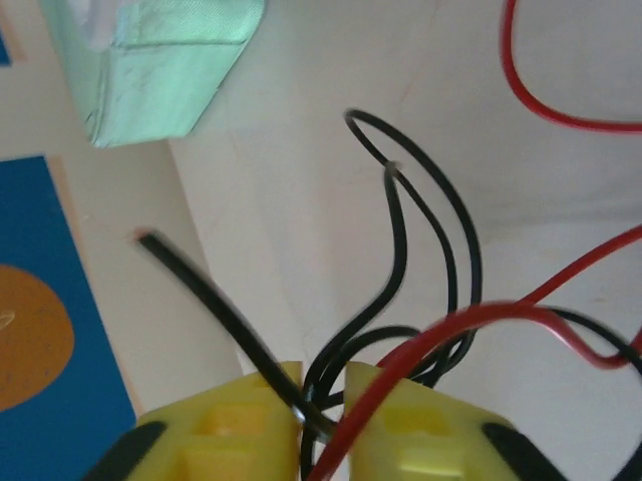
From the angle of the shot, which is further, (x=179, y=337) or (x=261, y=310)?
(x=179, y=337)

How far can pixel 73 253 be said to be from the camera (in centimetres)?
47.2

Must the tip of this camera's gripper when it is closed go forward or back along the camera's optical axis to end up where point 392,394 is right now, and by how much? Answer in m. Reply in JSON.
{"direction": "back", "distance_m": 0.020}

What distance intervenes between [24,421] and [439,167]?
20.29 inches

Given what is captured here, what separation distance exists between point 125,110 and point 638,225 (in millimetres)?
317

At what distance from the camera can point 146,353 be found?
0.501 metres

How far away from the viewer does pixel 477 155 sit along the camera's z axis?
0.496 feet

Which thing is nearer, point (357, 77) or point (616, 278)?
point (616, 278)

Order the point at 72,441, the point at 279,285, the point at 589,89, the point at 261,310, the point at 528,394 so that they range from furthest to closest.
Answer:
the point at 72,441 > the point at 261,310 > the point at 279,285 > the point at 528,394 > the point at 589,89

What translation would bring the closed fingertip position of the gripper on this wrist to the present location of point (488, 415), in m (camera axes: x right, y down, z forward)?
(0.028, -0.004, -0.027)

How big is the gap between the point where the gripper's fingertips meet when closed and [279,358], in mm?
306

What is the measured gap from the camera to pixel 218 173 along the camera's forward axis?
37.6 cm

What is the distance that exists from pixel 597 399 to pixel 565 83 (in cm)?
11.0

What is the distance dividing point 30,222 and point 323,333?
0.383 meters

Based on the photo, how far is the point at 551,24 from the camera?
0.390 ft

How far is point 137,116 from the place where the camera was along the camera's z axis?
0.315 m

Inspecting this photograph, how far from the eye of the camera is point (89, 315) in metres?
0.474

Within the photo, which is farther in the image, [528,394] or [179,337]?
[179,337]

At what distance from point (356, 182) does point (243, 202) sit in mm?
160

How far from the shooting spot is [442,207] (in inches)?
6.77

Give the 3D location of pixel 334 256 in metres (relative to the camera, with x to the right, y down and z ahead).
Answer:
(0.010, 0.010, 0.253)

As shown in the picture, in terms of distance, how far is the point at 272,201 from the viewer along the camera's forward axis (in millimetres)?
302

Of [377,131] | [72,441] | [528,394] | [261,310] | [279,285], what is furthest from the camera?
[72,441]

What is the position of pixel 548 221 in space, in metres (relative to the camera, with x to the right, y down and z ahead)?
(0.080, -0.006, 0.137)

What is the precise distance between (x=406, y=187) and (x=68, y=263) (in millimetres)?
447

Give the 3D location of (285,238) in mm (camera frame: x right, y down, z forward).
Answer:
(-26, -1, 302)

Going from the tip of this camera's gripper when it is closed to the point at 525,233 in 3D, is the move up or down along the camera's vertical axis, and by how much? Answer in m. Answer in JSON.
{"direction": "up", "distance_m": 0.036}
